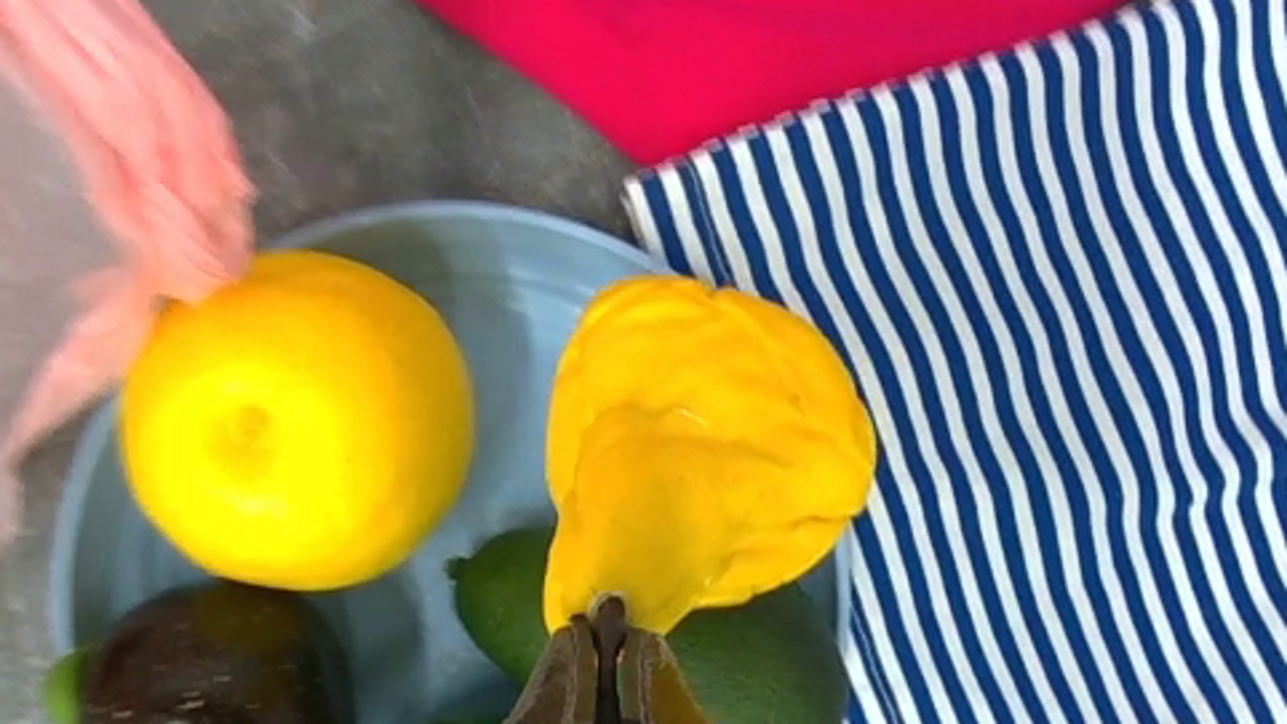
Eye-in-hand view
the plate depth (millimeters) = 267
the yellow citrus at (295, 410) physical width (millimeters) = 73
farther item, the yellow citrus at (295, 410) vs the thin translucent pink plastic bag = thin translucent pink plastic bag
